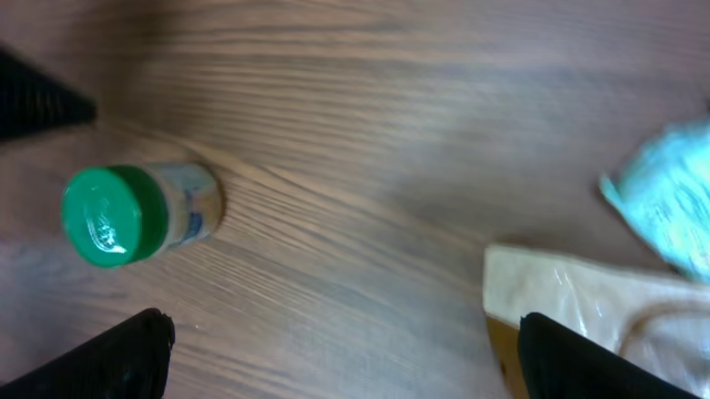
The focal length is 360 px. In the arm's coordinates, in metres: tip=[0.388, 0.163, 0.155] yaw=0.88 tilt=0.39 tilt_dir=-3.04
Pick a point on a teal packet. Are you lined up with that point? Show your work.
Teal packet: pixel (657, 193)
Where the gripper would land: (419, 214)
Error right in the picture ≈ 0.126 m
Error up in the picture ≈ 0.024 m
Picture right, in the arm's axes = (cos(yaw), sin(yaw)) = (cos(0.88), sin(0.88)) = (0.637, 0.771)
Picture up, in the arm's axes = (-sin(yaw), cos(yaw)) = (-0.771, 0.637)
Move = error right * picture right + error up * picture up = 0.126 * (0.637, 0.771) + 0.024 * (-0.771, 0.637) = (0.062, 0.112) m
Target = tip + move = (0.388, 0.163) + (0.062, 0.112) = (0.450, 0.275) m
Distance to move = sqrt(0.062^2 + 0.112^2) = 0.128 m
Lined up (within 0.02 m)? 0.128 >= 0.02, so no
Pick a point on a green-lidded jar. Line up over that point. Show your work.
Green-lidded jar: pixel (139, 208)
Where the gripper would land: (419, 214)
Error right in the picture ≈ -0.159 m
Error up in the picture ≈ 0.009 m
Picture right, in the arm's axes = (cos(yaw), sin(yaw)) = (cos(0.88), sin(0.88)) = (0.637, 0.771)
Picture up, in the arm's axes = (-sin(yaw), cos(yaw)) = (-0.771, 0.637)
Move = error right * picture right + error up * picture up = -0.159 * (0.637, 0.771) + 0.009 * (-0.771, 0.637) = (-0.108, -0.117) m
Target = tip + move = (0.388, 0.163) + (-0.108, -0.117) = (0.280, 0.046) m
Distance to move = sqrt((-0.108)^2 + (-0.117)^2) = 0.159 m
Already lined up (within 0.02 m)? 0.159 >= 0.02, so no
